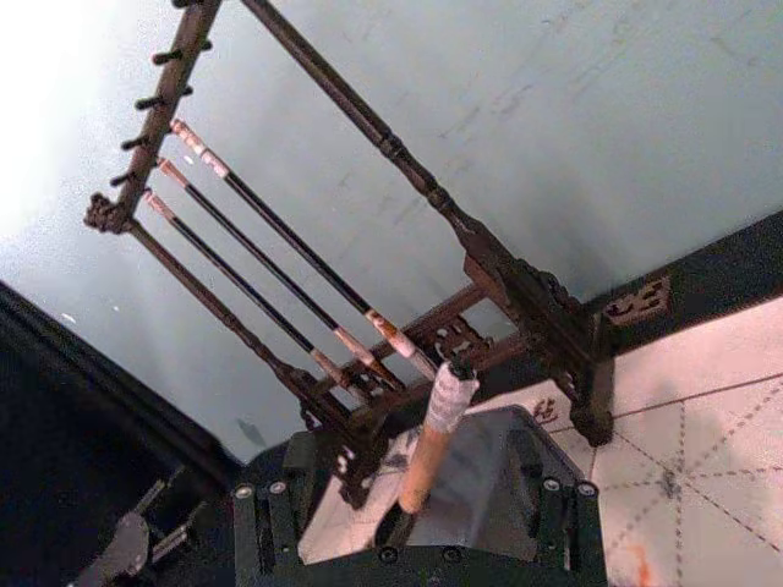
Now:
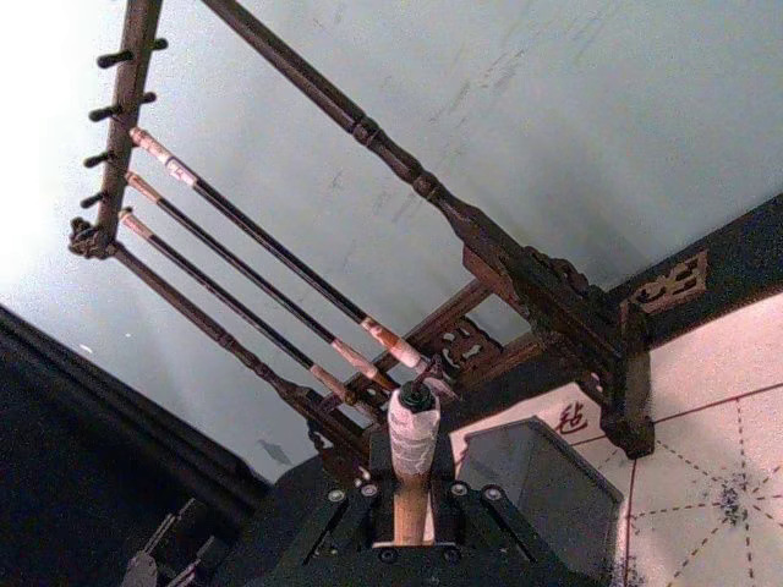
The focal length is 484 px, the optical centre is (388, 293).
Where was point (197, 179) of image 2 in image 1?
[228, 171]
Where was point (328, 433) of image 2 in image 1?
[318, 413]
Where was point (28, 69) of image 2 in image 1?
[52, 42]
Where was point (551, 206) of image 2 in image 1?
[540, 223]
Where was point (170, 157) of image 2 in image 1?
[205, 148]
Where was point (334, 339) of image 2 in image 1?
[337, 326]
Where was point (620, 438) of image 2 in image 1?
[585, 428]
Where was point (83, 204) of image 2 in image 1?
[113, 183]
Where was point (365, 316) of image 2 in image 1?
[369, 307]
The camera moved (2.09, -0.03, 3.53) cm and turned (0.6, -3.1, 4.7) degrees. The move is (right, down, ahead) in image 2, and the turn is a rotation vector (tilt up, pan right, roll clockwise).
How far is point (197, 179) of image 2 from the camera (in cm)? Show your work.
In image 1: (228, 171)
Lens distortion: small
Without the rotation = (228, 171) rotated by (-0.6, 3.1, -4.7) degrees = (248, 191)
Shift in x = 248 - 197 = 51 px
Pixels from centre = 248 - 388 = -140 px
Depth = (focal length * move right - pixels from centre * move ahead) / shift = (484 * 2.09 - (-140) * 3.53) / 51 = (1011.56 - (-494.2)) / 51 = 1505.76 / 51 = 29.5 cm
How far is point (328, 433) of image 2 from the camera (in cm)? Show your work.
In image 1: (318, 413)
Lens distortion: small
Without the rotation = (318, 413) rotated by (-0.6, 3.1, -4.7) degrees = (355, 422)
Shift in x = 355 - 328 = 27 px
Pixels from centre = 355 - 388 = -33 px
Depth = (focal length * move right - pixels from centre * move ahead) / shift = (484 * 2.09 - (-33) * 3.53) / 27 = (1011.56 - (-116.49)) / 27 = 1128.05 / 27 = 41.8 cm
